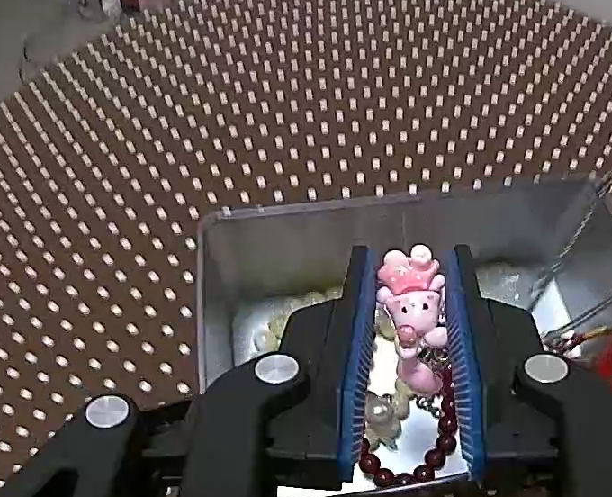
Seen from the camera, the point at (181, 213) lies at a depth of 27 cm.
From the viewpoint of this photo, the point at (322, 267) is 22 cm away.
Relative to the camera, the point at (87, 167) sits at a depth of 29 cm.
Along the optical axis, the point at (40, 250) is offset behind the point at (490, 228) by 5 cm.
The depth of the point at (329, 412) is 8 cm.
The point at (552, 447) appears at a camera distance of 7 cm.
